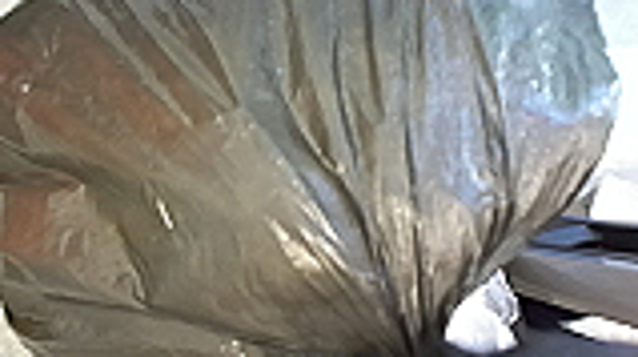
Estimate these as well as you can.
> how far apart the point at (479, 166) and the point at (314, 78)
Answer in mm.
66 mm
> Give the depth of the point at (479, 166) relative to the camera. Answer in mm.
128 mm
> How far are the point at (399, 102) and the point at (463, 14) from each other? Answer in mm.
41 mm
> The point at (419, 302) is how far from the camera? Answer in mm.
124 mm
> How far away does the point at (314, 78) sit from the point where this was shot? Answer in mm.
127 mm
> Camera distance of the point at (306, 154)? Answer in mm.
123 mm
